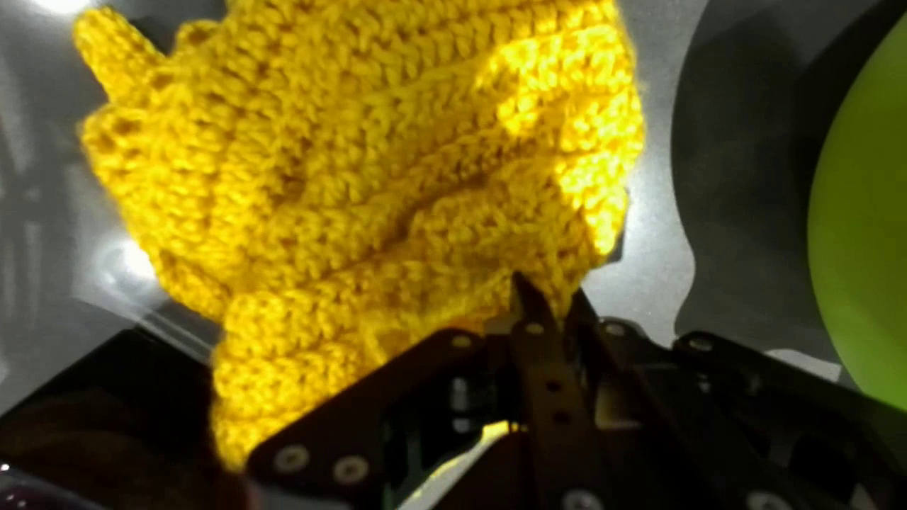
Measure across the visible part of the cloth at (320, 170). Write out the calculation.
Physical size ≈ 16.3 cm
Opposite edges: (142, 249), (626, 36)
Size in the image = √((626 - 142)² + (249 - 36)²) = 529 px
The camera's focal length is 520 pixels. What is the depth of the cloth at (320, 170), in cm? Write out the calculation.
Depth = focal length × physical size / size in the image = 520 × 16.3 / 529 = 16.0 cm
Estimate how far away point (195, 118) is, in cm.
14.8
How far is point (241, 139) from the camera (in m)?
0.15
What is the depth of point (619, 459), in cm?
8.6
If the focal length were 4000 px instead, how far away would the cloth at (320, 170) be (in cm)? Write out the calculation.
Depth = focal length × physical size / size in the image = 4000 × 16.3 / 529 = 123.3 cm
